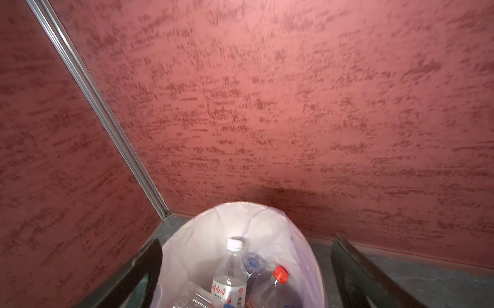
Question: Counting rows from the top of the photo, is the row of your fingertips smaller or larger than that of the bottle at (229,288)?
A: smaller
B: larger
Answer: A: smaller

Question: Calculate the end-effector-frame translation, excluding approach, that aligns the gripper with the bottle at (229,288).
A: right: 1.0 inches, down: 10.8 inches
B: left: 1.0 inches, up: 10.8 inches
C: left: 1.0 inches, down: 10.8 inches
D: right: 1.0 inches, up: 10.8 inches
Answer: C: left: 1.0 inches, down: 10.8 inches

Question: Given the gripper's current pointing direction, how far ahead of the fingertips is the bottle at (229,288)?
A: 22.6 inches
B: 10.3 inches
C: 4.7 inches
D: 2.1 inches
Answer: C: 4.7 inches

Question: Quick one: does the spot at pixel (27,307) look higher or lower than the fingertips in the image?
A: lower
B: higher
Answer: A: lower

